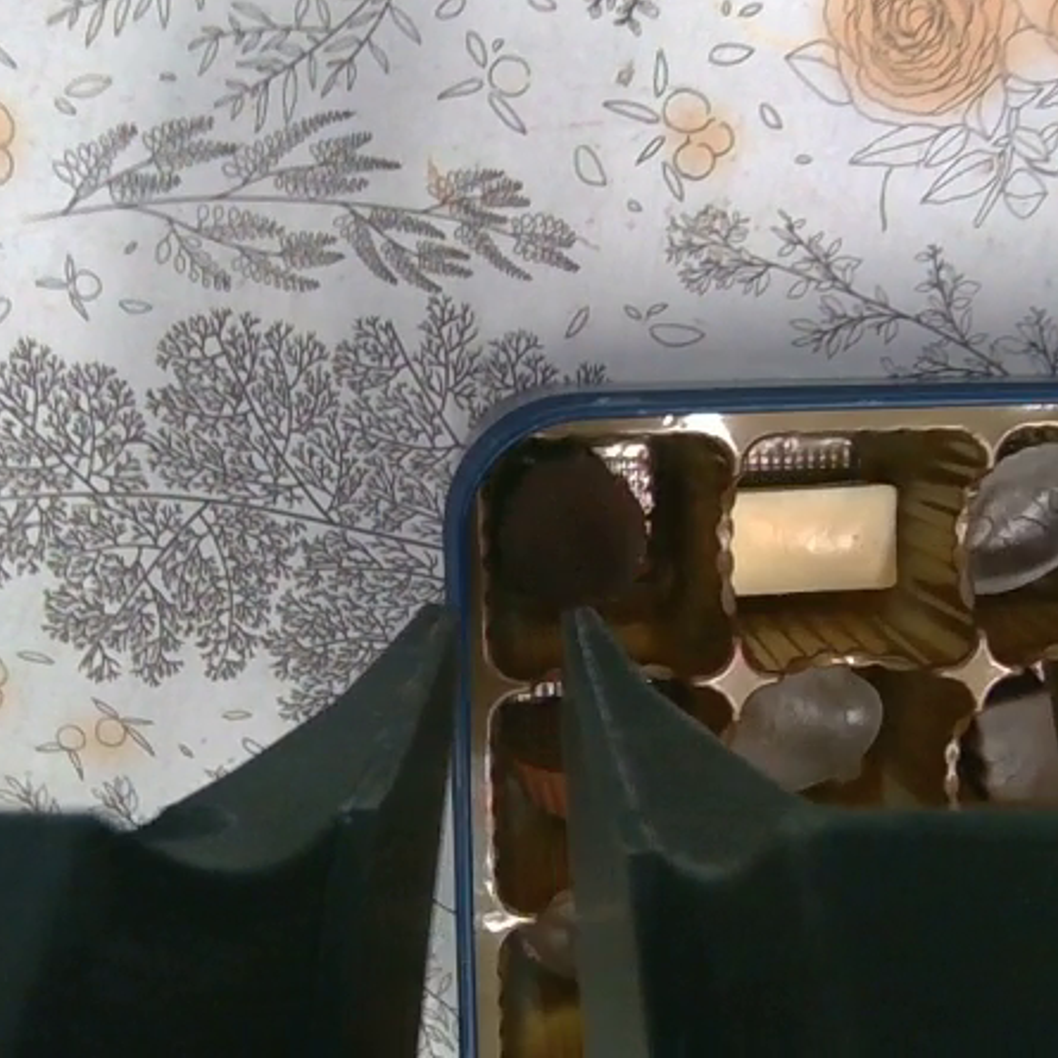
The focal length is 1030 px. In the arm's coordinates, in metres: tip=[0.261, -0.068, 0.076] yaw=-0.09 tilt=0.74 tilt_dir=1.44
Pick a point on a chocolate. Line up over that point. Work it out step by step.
Chocolate: at (571, 517)
Spot straight below the gripper: (505, 590)
Offset right in the picture ≈ 0.012 m
Offset up in the picture ≈ 0.011 m
Picture right, in the arm's axes = (cos(yaw), sin(yaw)) = (cos(-0.09), sin(-0.09)) = (0.996, -0.090)
Picture up, in the arm's axes = (-sin(yaw), cos(yaw)) = (0.090, 0.996)
Move = offset right × picture right + offset up × picture up = 0.012 × (0.996, -0.090) + 0.011 × (0.090, 0.996) = (0.013, 0.010) m
Target = tip + move = (0.261, -0.068) + (0.013, 0.010) = (0.274, -0.058) m
Length of the move = √(0.013² + 0.010²) = 0.016 m
Lined up before moving (within 0.02 m)? 0.016 < 0.02, so yes
